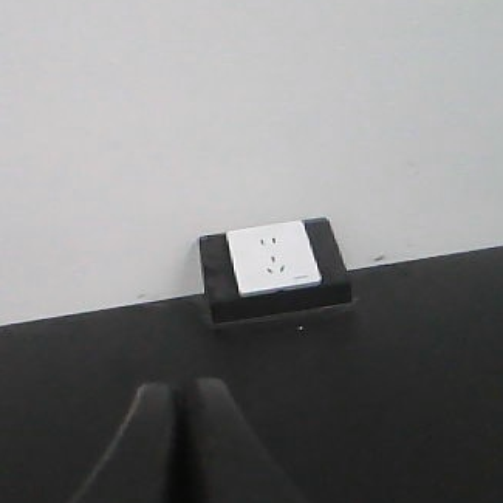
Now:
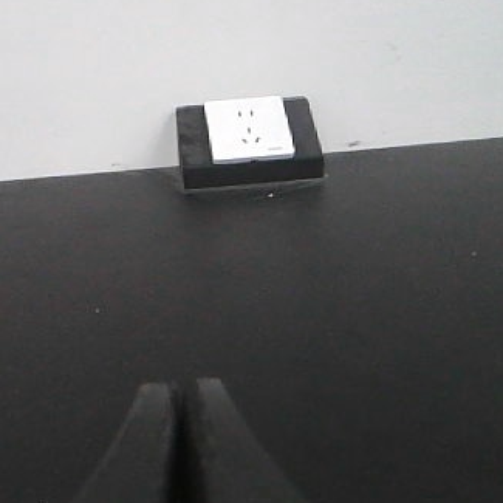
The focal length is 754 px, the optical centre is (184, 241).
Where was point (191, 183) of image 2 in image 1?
[218, 317]
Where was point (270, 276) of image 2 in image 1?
[308, 435]
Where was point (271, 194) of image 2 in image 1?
[300, 326]
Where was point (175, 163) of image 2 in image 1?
[201, 291]
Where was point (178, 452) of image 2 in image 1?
on the gripper
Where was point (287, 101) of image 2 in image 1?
[308, 224]
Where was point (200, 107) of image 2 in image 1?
[222, 236]
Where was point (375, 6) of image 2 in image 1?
[388, 126]
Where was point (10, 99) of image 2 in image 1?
[34, 243]
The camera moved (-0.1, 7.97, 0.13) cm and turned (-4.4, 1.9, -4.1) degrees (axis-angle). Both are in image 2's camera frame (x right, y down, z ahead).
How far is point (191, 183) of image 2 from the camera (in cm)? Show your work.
Same point in image 1: (218, 317)
Lens distortion: small
Without the rotation = (218, 317) rotated by (4.4, -1.9, 4.1) degrees = (189, 260)
Parallax in y = 260 - 183 = 77 px
Pixels from centre = 260 - 241 = 19 px
Depth = (focal length · move down - pixels from centre · move ahead) / parallax = (754 · 7.97 - 19 · 0.13) / 77 = (6009.38 - 2.47) / 77 = 6006.91 / 77 = 78.0 cm
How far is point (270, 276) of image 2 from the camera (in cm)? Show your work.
Same point in image 1: (308, 435)
Lens distortion: small
Without the rotation = (308, 435) rotated by (4.4, -1.9, 4.1) degrees = (269, 381)
Parallax in y = 381 - 276 = 105 px
Pixels from centre = 381 - 241 = 140 px
Depth = (focal length · move down - pixels from centre · move ahead) / parallax = (754 · 7.97 - 140 · 0.13) / 105 = (6009.38 - 18.2) / 105 = 5991.18 / 105 = 57.1 cm
